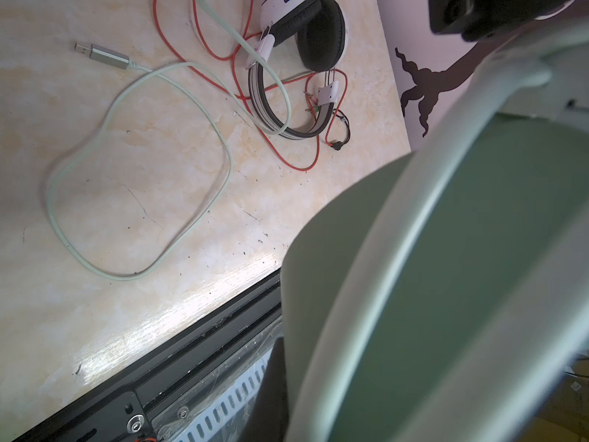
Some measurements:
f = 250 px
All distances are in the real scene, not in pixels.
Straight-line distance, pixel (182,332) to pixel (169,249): 0.096 meters.
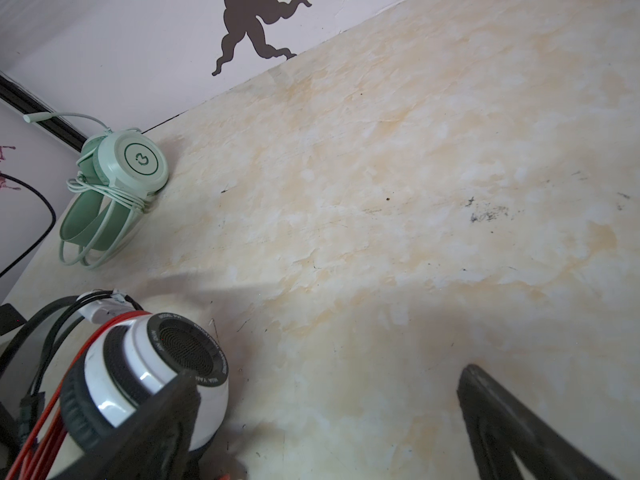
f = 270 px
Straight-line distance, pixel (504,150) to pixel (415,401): 0.199 meters.
